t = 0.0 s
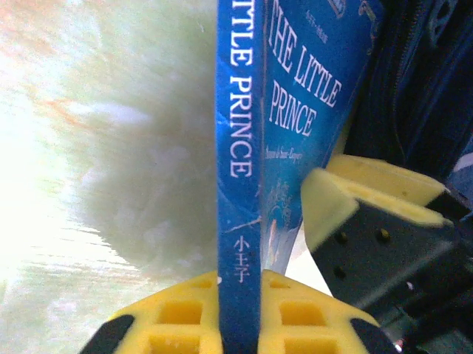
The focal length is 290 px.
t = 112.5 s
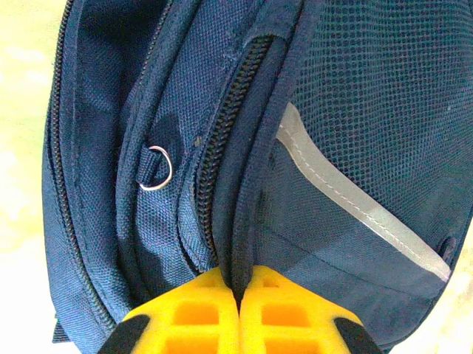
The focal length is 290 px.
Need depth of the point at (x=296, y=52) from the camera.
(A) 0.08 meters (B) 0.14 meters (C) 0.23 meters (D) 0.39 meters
A
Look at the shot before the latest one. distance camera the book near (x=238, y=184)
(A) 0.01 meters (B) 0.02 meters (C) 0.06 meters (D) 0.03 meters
C
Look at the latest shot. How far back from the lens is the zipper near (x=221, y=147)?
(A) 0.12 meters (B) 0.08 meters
B
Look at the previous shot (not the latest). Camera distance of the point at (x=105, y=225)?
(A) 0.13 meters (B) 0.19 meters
A
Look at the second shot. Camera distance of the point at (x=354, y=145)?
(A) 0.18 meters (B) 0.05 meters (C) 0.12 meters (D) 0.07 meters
C
